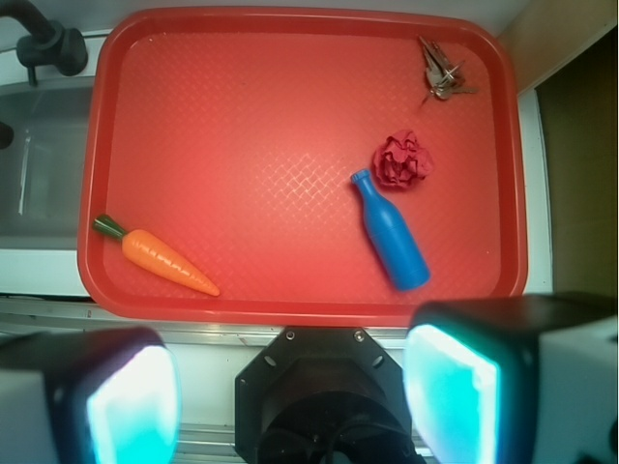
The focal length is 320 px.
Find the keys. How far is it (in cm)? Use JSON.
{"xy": [442, 71], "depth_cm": 31.1}
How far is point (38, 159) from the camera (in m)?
0.309
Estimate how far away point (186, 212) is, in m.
0.303
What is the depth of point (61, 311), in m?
0.297
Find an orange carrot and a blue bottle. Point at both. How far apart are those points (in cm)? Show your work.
Orange carrot: at (160, 259), depth ~ 28.4 cm
Blue bottle: at (392, 233), depth ~ 27.9 cm
Gap across the image ~ 20.7 cm
Depth gap = 28.4 - 27.9 = 0.5 cm
Distance = sqrt(gap across the image**2 + depth gap**2) = sqrt(20.7**2 + 0.5**2) = 20.7 cm
